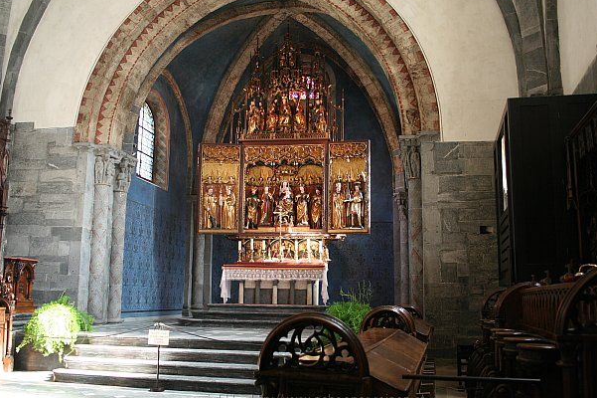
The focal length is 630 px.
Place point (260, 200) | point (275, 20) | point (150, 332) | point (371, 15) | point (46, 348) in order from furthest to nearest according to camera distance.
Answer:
point (275, 20), point (260, 200), point (371, 15), point (46, 348), point (150, 332)

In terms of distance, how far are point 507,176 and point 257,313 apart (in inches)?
244

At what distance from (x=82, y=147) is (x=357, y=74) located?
8492 millimetres

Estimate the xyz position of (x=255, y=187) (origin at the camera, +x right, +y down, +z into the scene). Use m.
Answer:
(-1.02, -0.27, 14.94)

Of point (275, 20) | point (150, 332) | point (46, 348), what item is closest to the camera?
point (150, 332)

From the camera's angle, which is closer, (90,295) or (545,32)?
(545,32)

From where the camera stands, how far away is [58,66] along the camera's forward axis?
13.2 metres

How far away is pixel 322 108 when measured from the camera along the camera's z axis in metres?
14.8

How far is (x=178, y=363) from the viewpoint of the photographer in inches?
346

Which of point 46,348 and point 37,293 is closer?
point 46,348

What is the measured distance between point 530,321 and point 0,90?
11.5 metres

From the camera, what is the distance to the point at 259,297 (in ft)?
46.2

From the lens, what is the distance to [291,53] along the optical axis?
16.2 meters

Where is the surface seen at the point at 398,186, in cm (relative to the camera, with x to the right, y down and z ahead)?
(265, -33, 1650)

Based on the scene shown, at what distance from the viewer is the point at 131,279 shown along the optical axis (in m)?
16.0

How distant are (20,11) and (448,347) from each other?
1073 cm

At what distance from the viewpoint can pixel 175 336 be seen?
981 centimetres

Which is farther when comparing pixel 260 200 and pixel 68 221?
pixel 260 200

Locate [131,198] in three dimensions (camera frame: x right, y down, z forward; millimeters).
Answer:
(-4307, -13, 16137)

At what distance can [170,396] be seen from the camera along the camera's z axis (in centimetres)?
761

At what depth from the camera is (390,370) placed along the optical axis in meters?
3.04

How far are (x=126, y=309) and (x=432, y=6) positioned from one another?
10.2 m

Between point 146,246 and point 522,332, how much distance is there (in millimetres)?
13503
